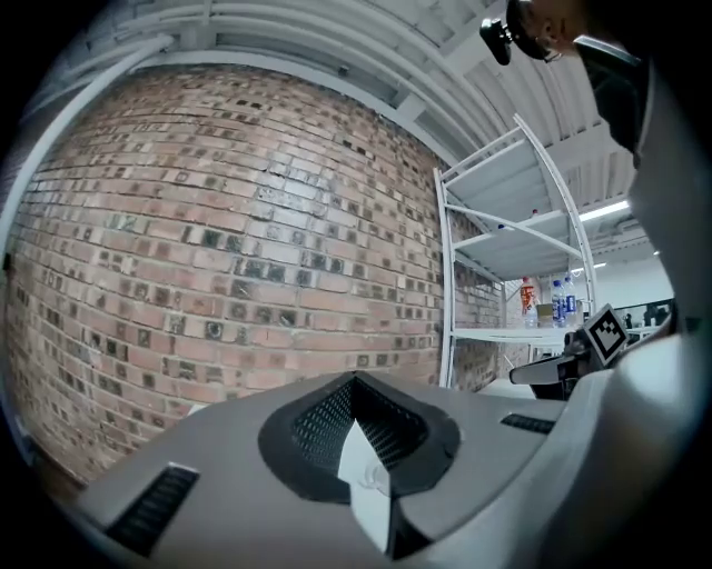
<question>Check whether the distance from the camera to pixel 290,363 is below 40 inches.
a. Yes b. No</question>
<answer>a. Yes</answer>
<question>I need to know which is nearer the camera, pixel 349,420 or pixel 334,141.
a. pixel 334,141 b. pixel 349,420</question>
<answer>b. pixel 349,420</answer>
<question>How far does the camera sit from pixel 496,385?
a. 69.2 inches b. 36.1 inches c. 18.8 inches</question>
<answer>b. 36.1 inches</answer>
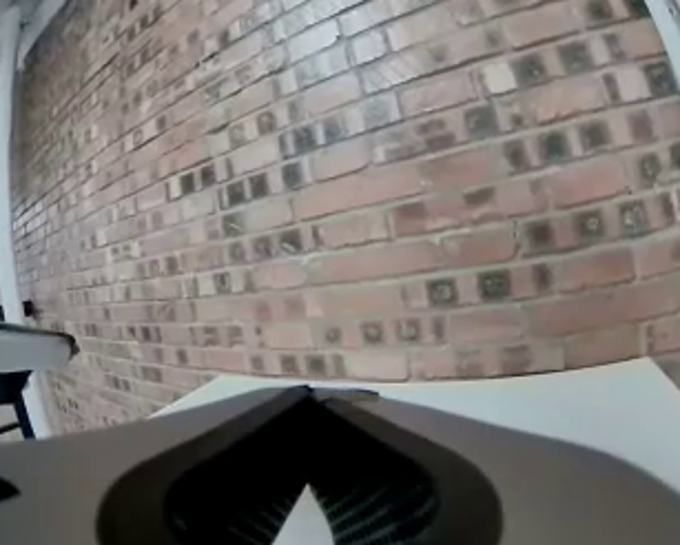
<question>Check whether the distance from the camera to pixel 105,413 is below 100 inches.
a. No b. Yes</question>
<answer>b. Yes</answer>
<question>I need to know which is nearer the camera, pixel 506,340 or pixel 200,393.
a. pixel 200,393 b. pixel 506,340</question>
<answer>b. pixel 506,340</answer>
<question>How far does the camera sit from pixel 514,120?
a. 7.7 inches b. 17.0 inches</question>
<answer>b. 17.0 inches</answer>
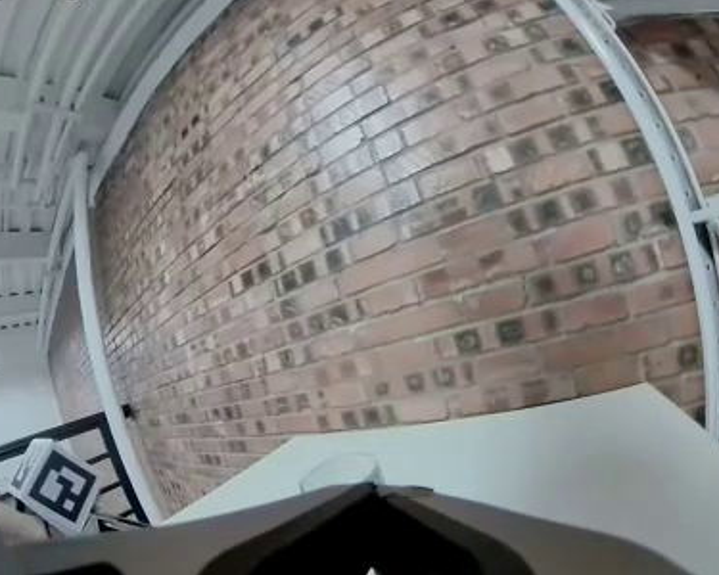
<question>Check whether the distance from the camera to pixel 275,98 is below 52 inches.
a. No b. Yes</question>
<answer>b. Yes</answer>
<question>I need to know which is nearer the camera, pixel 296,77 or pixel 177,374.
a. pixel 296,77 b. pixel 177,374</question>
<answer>a. pixel 296,77</answer>
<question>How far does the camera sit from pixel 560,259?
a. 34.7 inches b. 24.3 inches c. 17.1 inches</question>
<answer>c. 17.1 inches</answer>
